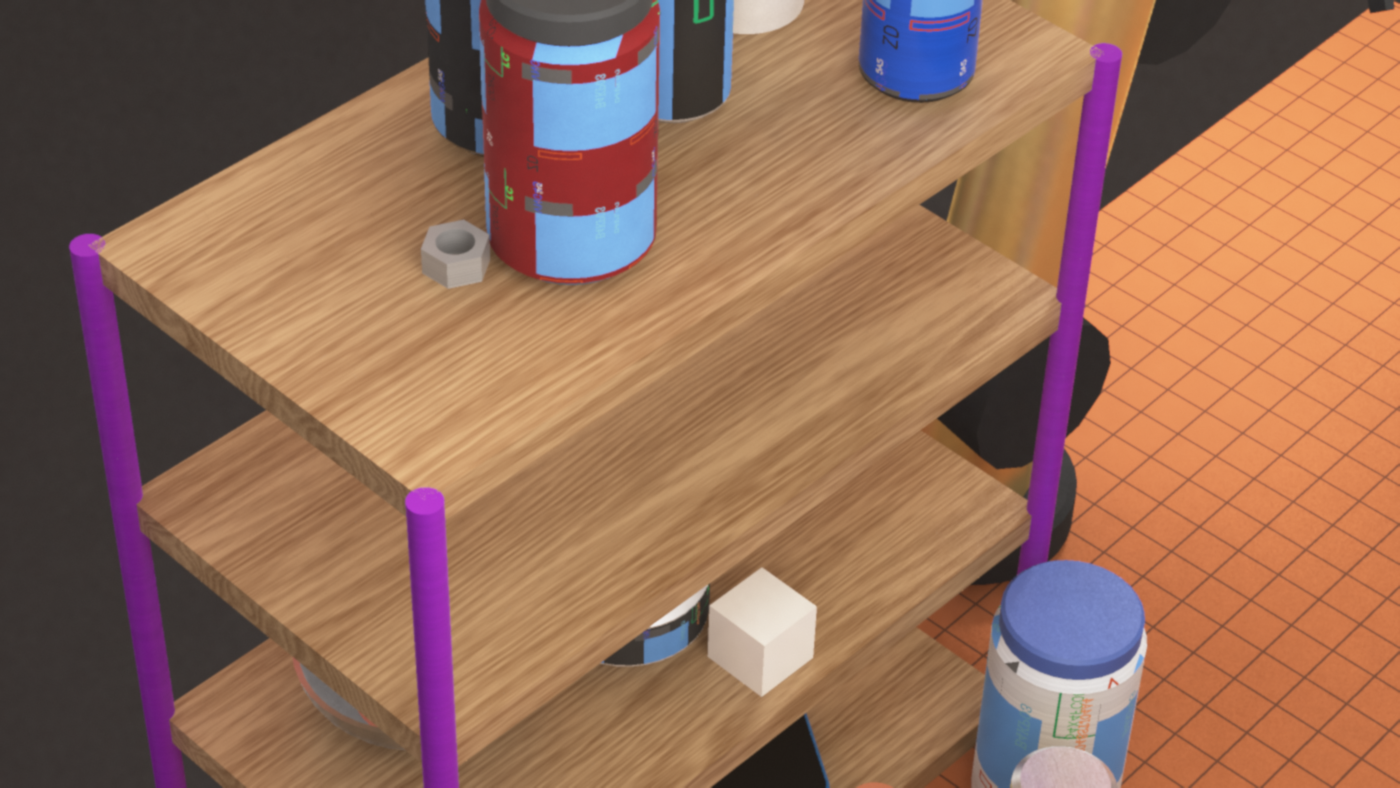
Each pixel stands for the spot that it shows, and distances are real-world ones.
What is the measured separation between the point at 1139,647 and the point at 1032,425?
0.619ft

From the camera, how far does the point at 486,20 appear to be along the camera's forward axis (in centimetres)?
115.9

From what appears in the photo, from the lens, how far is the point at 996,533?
1543mm

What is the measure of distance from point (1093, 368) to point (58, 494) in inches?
51.80

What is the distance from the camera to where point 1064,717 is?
59.94 inches

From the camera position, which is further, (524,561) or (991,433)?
(991,433)

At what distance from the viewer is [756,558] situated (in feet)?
5.01

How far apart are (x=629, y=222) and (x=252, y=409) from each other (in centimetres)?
163.8

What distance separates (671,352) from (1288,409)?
759 millimetres

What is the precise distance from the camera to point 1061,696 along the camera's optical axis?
4.960 ft

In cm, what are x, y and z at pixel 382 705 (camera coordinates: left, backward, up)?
(13.5, -125.1, -13.2)

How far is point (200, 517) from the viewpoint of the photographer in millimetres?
1330

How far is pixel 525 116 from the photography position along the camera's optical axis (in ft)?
3.82

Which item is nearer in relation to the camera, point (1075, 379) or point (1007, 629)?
point (1007, 629)

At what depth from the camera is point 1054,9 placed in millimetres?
1529

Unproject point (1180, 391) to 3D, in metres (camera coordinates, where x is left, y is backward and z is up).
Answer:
(-0.306, -1.873, 0.002)

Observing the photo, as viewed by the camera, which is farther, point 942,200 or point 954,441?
point 942,200
